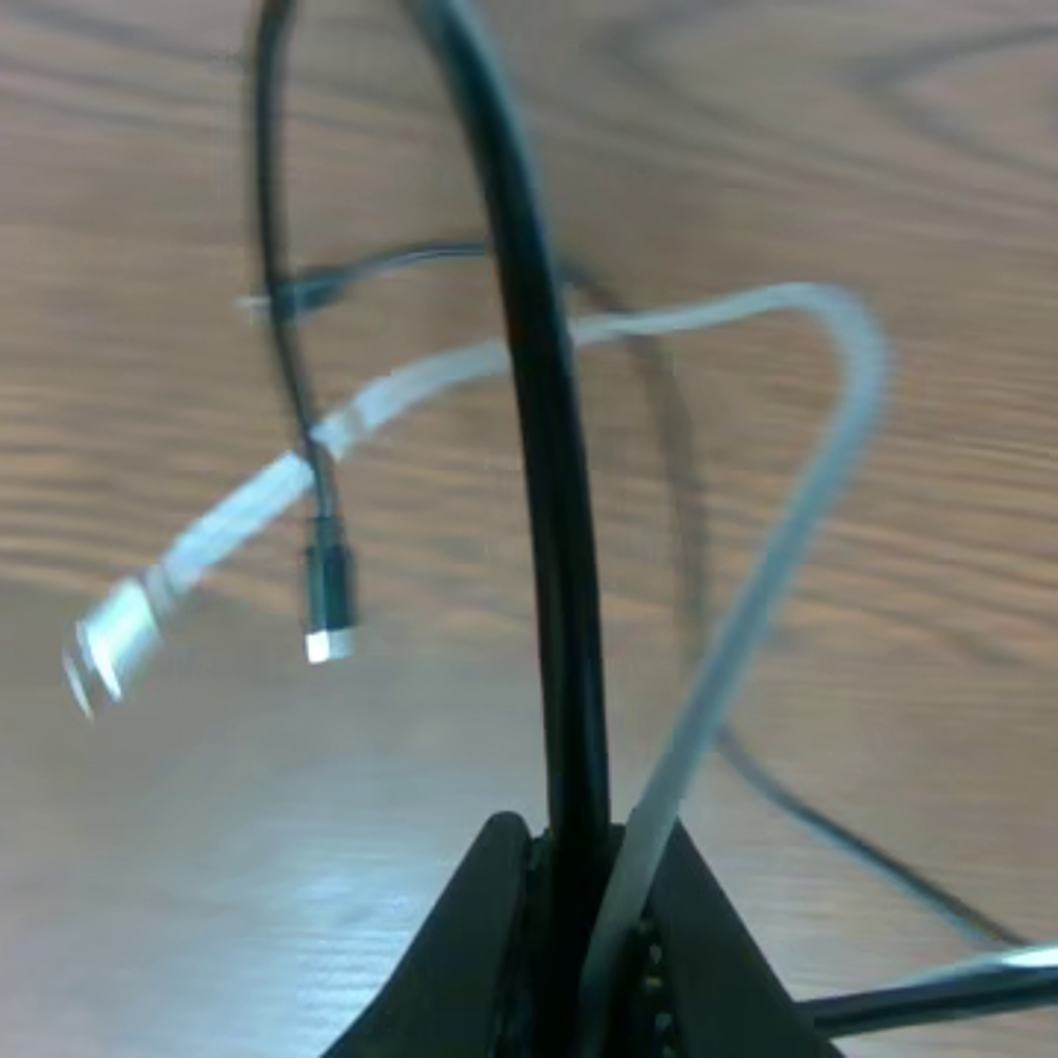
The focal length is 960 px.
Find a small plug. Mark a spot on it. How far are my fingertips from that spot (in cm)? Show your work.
Where the fingertips would meet: at (575, 868), depth ≈ 9.5 cm
Small plug: at (327, 553), depth ≈ 36.5 cm
Forward = object depth − fingertip depth = 36.5 − 9.5 = 27.0 cm
Right of the fingertips ≈ -9.8 cm
Down from the fingertips ≈ -2.5 cm
Straight-line distance = √(forward² + right² + down²) = √(27.0² + (-9.8)² + (-2.5)²) = 28.8 cm
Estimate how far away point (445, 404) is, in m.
0.377
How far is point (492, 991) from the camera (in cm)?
6.3
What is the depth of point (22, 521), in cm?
35.6
